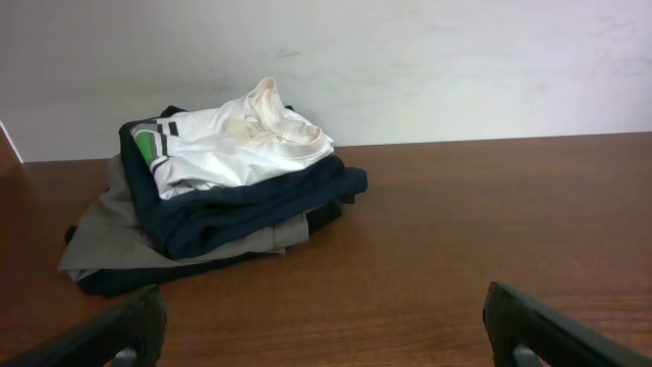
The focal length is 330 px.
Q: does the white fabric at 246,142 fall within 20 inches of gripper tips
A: yes
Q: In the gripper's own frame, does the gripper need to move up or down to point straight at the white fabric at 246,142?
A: down
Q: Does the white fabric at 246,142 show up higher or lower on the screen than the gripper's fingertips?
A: higher
